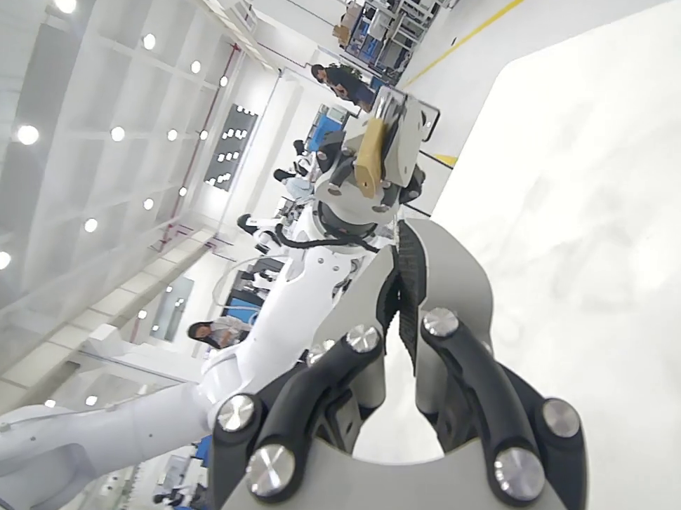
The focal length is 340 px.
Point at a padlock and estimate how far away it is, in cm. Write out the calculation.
Pixel: (371, 160)
Endpoints: (365, 196), (373, 116)
Span in pixels = √((373 - 365)² + (196 - 116)²) = 80 px
Physical span ≈ 5.0 cm
Distance = focal length × physical span / span in pixels = 340 × 5.0 / 80 = 21.2 cm
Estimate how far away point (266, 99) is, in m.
6.065
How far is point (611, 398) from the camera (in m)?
0.219
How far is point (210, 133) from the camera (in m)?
5.991
